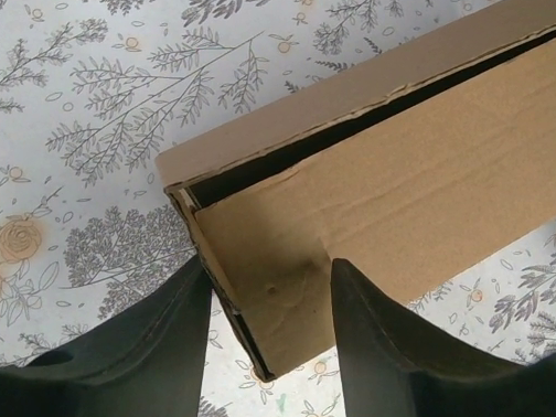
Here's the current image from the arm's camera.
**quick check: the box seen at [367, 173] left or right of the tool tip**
right

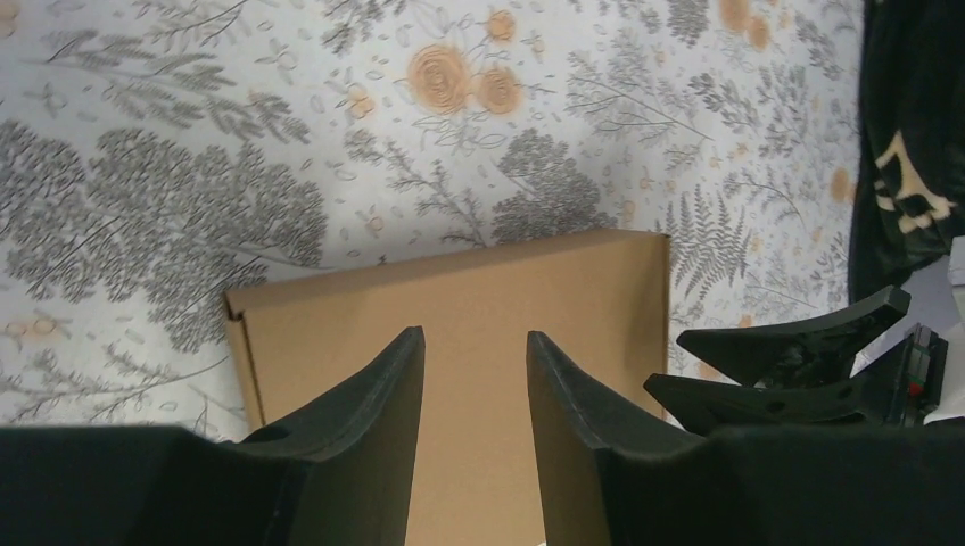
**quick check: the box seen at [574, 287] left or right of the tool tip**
right

